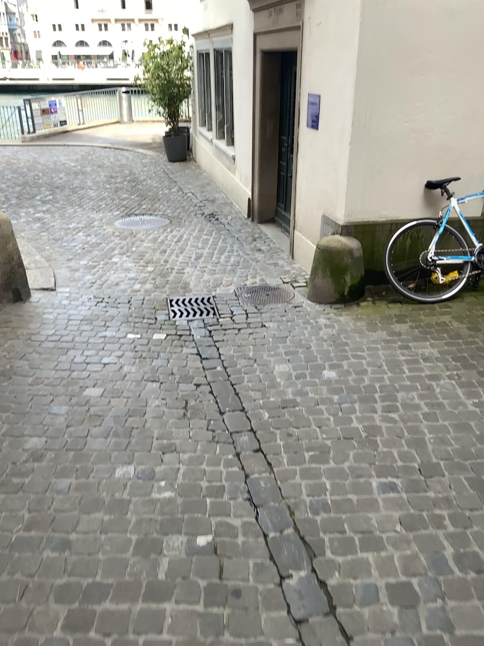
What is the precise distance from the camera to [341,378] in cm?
315

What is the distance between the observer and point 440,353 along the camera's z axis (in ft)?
11.1

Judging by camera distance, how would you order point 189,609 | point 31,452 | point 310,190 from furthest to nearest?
point 310,190 → point 31,452 → point 189,609

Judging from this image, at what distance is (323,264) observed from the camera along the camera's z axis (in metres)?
4.29

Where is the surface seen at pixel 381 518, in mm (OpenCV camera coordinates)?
(537, 748, 2087)

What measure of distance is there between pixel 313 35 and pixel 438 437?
345 cm

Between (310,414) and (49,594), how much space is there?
1495 mm

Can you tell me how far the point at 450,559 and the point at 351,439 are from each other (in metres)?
0.78

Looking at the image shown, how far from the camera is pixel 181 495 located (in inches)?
88.2

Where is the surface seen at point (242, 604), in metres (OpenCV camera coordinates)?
(0.00, 0.90, 1.74)

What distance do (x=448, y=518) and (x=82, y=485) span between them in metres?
1.47

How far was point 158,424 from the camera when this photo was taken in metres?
2.74

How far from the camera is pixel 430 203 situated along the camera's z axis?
4395 millimetres

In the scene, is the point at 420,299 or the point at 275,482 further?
the point at 420,299

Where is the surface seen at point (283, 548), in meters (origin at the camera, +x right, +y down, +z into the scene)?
(0.15, 0.82, 1.98)

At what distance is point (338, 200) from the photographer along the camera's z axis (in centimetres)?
439

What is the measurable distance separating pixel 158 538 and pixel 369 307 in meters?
2.69

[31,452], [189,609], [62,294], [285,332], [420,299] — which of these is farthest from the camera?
[62,294]

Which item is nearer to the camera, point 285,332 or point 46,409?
point 46,409

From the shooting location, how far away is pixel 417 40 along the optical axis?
3.84 meters

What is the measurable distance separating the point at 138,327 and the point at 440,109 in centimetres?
280

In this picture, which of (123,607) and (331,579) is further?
(331,579)

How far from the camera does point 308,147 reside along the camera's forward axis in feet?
15.9
